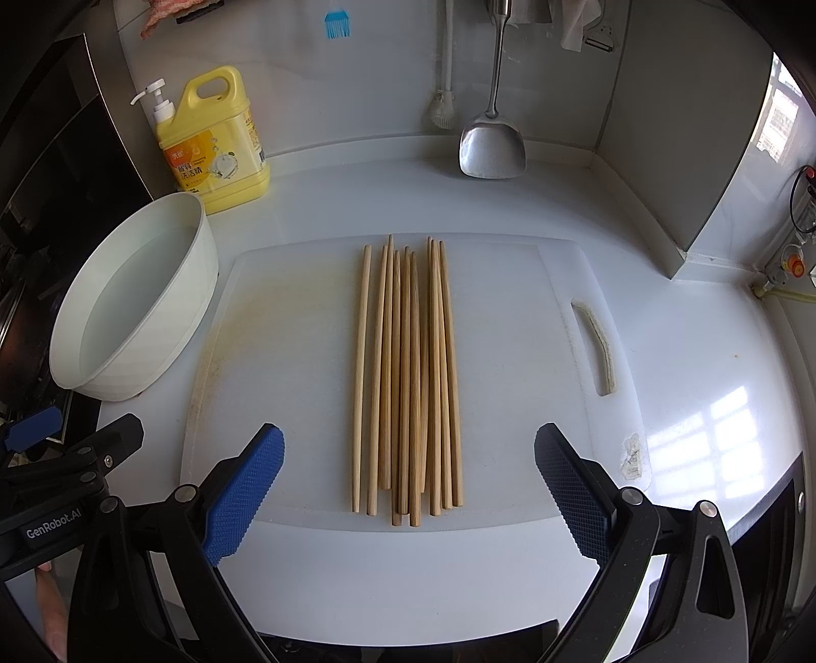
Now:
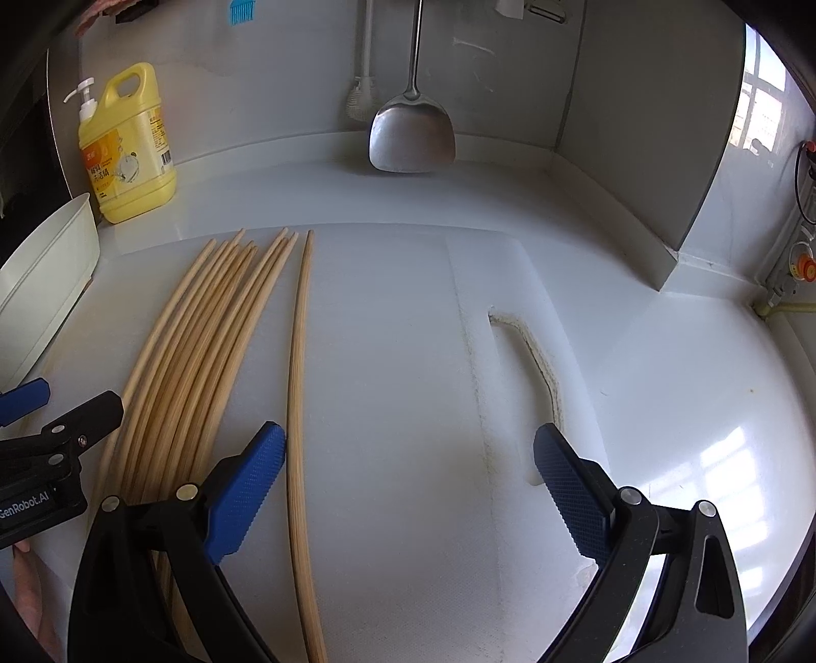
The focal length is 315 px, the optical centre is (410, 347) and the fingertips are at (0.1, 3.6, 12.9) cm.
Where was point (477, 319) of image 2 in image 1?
[564, 305]
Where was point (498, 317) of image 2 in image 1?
[575, 304]
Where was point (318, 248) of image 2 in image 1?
[449, 255]
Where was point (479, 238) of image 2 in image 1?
[556, 245]
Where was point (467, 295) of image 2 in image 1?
[557, 290]
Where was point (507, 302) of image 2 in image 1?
[579, 293]
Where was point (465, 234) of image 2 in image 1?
[547, 242]
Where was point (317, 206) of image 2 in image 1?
[419, 207]
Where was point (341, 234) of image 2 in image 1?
[467, 245]
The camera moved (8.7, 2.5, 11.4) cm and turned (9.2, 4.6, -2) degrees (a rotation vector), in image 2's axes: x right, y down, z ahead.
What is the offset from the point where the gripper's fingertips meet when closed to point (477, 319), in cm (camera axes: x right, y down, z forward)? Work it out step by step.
In image 1: (564, 305)
Lens distortion: too large to triangulate
Estimated depth ≈ 16.7 cm
Right of the camera = (x − centre x) × depth ÷ focal length = (477 − 410) × 16.7 ÷ 315 = 3.6 cm
Down from the camera = (y − centre y) × depth ÷ focal length = (319 − 347) × 16.7 ÷ 315 = -1.5 cm
From the fingertips = (right, down, depth) − fingertips = (3.6, -1.5, 16.7) − (0.1, 3.6, 12.9) = (3.5, -5.1, 3.8) cm
Between the fingers? no
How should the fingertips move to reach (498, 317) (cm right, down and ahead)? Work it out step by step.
In image 1: (575, 304)
Lens distortion: too large to triangulate
Estimated depth ≈ 17.0 cm
Right of the camera ≈ 4.9 cm
Down from the camera ≈ -1.7 cm
From the fingertips = (right, down, depth) − fingertips = (4.9, -1.7, 17.0) − (0.1, 3.6, 12.9) = (4.8, -5.3, 4.1) cm
Between the fingers? no
